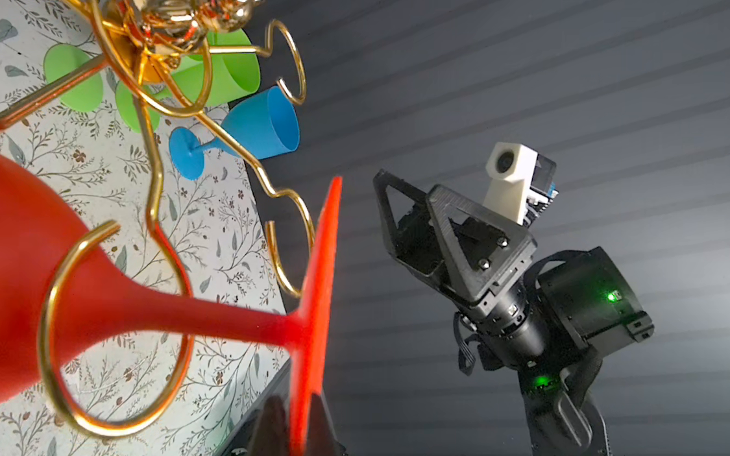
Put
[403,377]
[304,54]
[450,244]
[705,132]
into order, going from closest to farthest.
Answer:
[450,244] → [705,132] → [304,54] → [403,377]

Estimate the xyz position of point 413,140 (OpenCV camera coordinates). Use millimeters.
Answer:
(75, -140, 740)

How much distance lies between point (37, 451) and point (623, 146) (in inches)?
30.29

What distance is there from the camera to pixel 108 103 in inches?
18.56

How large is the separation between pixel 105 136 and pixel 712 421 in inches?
35.11

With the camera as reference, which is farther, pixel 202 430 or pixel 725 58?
pixel 725 58

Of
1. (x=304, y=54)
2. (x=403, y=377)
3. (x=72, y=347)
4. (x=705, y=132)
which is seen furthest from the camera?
(x=403, y=377)

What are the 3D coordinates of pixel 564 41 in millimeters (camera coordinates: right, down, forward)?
(280, -257, 662)

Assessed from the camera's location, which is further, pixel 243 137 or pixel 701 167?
pixel 701 167

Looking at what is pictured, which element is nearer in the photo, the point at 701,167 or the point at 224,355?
the point at 224,355

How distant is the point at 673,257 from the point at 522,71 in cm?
31.6

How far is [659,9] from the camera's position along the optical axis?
24.81 inches

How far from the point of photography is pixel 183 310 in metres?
0.11

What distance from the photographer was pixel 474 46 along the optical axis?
2.255ft

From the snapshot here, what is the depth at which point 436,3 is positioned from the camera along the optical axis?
0.69 meters

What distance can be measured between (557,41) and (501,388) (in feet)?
1.70

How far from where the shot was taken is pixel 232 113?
53.8cm

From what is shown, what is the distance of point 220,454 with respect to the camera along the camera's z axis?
0.58 metres

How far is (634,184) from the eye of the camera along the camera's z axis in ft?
2.25

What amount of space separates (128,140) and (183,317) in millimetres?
476

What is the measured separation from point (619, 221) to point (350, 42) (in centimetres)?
47.7

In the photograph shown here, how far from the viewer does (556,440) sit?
43.0 centimetres

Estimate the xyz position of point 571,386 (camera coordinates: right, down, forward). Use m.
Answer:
(0.168, 0.120, 0.425)
